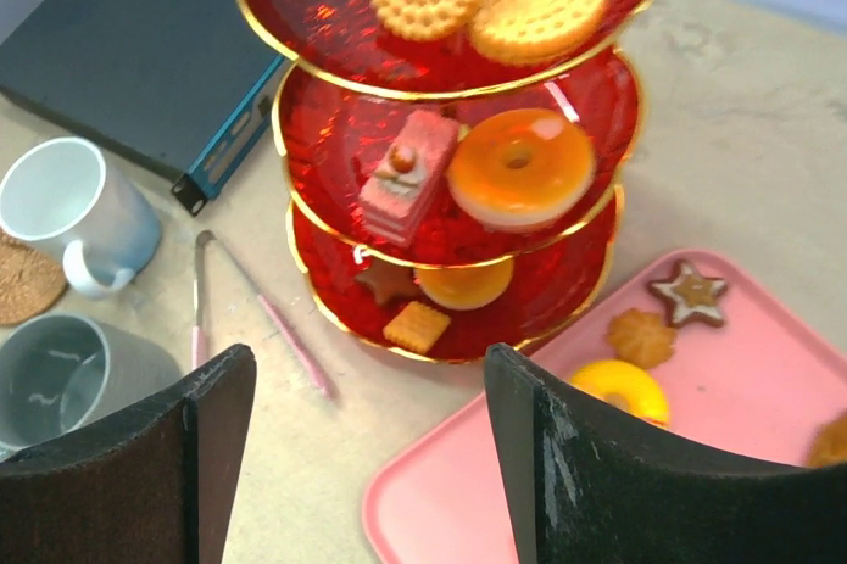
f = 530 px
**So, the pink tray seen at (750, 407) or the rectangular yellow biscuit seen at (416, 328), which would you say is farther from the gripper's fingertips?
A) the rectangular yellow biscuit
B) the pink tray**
B

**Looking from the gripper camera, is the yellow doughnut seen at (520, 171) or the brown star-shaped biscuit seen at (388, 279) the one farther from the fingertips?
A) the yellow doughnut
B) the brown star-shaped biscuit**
B

